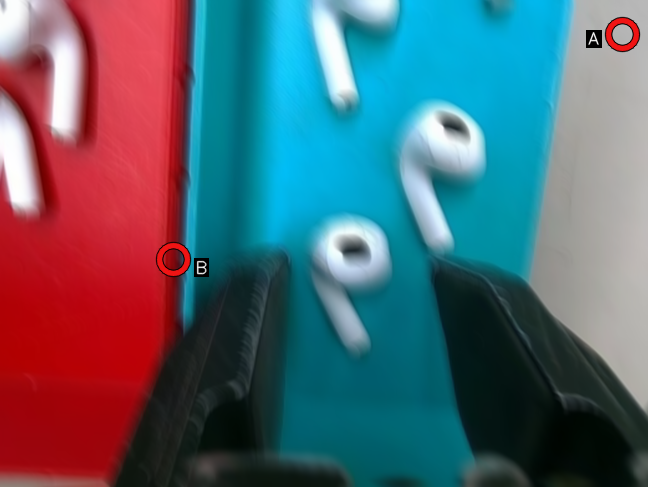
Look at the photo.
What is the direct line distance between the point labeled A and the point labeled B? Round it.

4 inches

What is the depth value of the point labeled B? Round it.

4 inches

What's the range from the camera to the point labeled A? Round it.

4 inches

